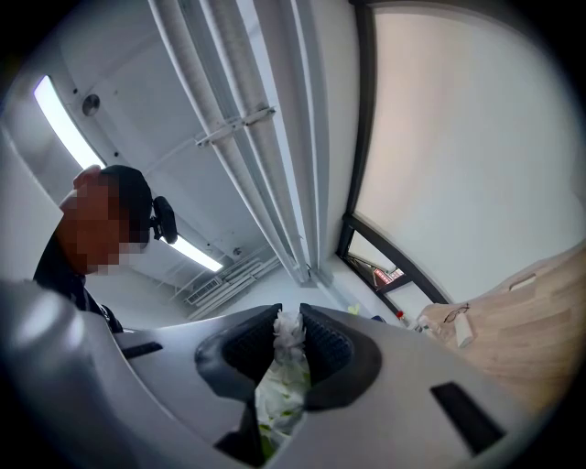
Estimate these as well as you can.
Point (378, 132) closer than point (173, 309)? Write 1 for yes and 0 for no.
1

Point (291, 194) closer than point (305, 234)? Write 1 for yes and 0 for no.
1

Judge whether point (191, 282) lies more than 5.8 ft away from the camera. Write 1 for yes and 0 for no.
1

